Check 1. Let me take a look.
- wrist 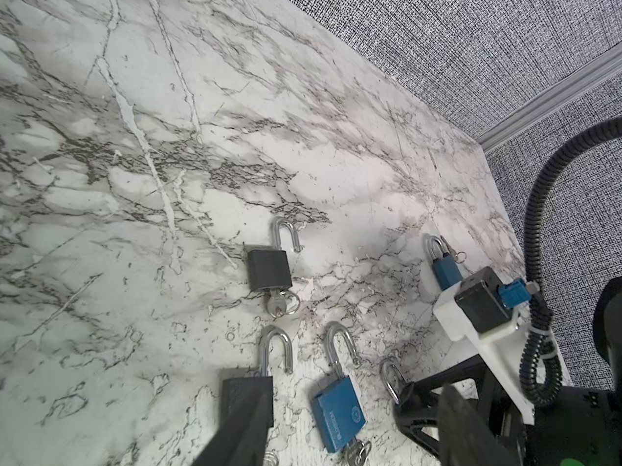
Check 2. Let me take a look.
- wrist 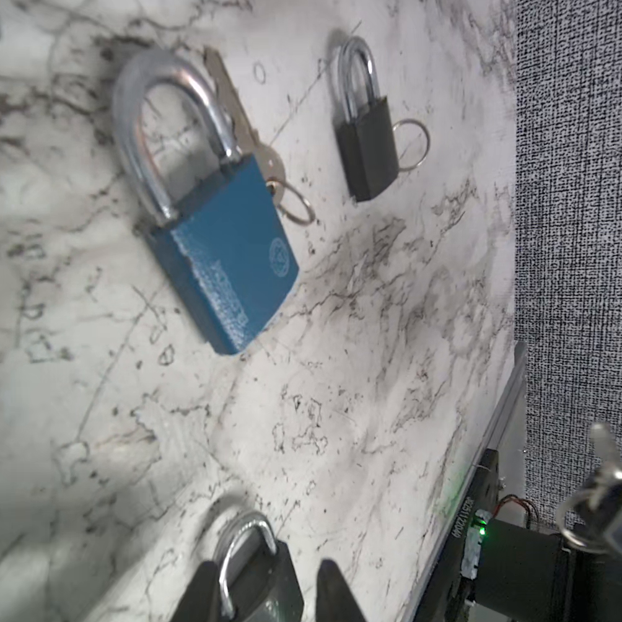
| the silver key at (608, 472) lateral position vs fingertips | 95 millimetres to the right |
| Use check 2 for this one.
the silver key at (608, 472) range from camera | 114 millimetres |
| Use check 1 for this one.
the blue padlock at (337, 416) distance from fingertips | 161 millimetres |
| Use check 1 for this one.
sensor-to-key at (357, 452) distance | 245 millimetres |
